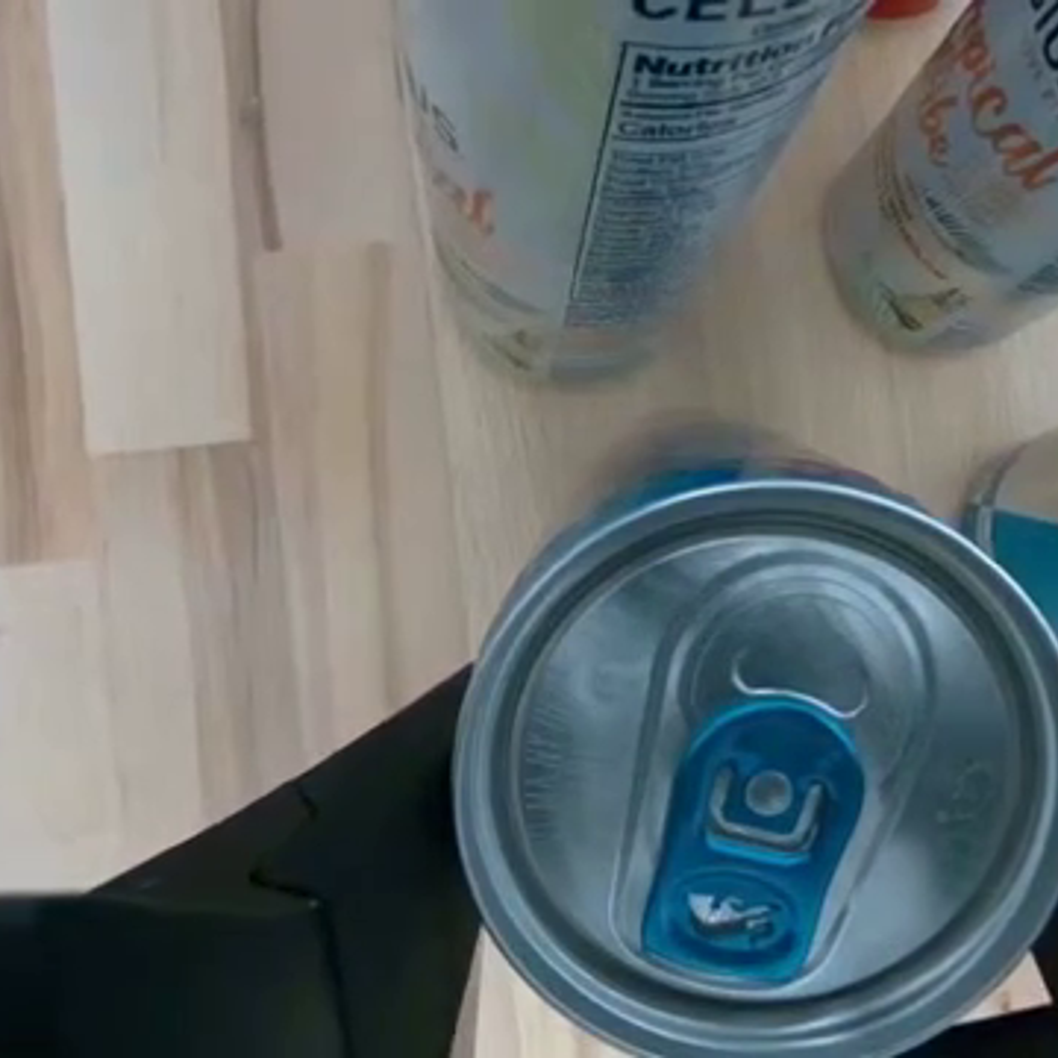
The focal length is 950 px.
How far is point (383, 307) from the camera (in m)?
0.259
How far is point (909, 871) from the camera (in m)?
0.079
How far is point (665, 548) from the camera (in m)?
0.074
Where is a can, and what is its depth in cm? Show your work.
Location: (768, 765)
Edges: (498, 622), (1036, 930)
Apparent size = √((1036 - 498)² + (930 - 622)²) = 620 px
Physical size ≈ 5.1 cm
Depth = focal length × physical size / apparent size = 950 × 5.1 / 620 = 7.8 cm
